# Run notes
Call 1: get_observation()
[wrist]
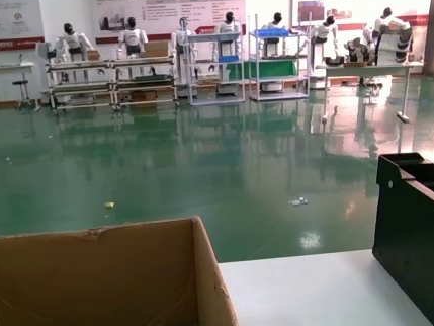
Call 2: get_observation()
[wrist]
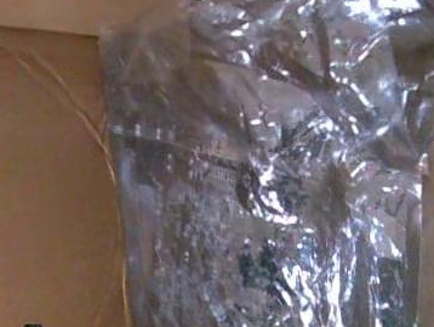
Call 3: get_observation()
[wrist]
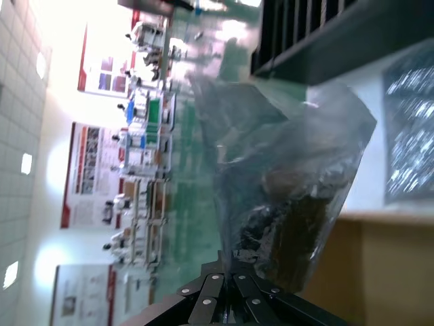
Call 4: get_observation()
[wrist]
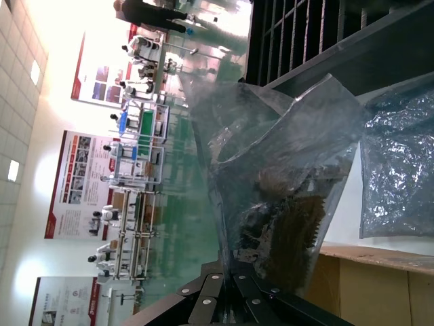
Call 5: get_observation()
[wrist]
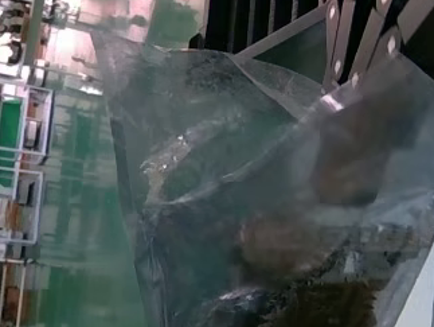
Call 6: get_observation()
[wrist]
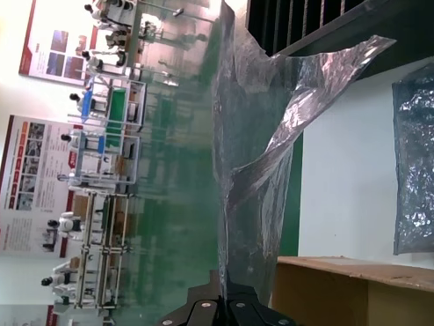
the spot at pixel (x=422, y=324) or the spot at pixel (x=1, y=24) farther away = spot at pixel (x=1, y=24)
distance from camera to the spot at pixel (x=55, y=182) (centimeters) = 605
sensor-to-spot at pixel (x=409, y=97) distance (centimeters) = 45
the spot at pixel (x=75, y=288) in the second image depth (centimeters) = 24
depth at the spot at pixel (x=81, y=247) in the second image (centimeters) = 25
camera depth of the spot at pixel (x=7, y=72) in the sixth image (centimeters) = 592
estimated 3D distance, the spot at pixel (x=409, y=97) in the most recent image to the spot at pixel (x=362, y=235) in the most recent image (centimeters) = 20
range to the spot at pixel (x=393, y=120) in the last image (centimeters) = 48
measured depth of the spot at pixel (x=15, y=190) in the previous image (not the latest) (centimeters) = 577
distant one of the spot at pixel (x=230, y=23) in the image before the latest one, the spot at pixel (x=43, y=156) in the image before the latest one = spot at pixel (x=43, y=156) in the image before the latest one
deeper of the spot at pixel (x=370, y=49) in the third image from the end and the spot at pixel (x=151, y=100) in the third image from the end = spot at pixel (x=151, y=100) in the third image from the end
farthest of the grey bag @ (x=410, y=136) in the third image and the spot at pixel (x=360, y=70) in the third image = spot at pixel (x=360, y=70) in the third image
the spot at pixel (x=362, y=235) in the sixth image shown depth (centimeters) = 51
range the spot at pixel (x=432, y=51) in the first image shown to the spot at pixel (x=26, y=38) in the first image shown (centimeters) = 633
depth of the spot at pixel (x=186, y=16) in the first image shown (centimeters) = 631
